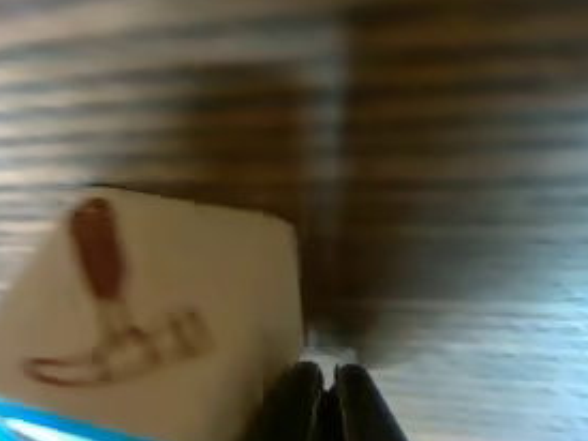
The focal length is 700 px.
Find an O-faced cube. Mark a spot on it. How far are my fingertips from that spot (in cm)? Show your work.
Where the fingertips would meet: pixel (323, 401), depth ≈ 9.5 cm
O-faced cube: pixel (125, 356), depth ≈ 7.5 cm
Ahead = object depth − fingertip depth = 7.5 − 9.5 = -2.0 cm
Right of the fingertips ≈ -2.2 cm
Down from the fingertips ≈ -1.2 cm
Straight-line distance = √(ahead² + right² + down²) = √((-2.0)² + (-2.2)² + (-1.2)²) = 3.2 cm
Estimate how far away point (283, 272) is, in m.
0.09
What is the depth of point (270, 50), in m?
0.07
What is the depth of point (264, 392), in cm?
8.4
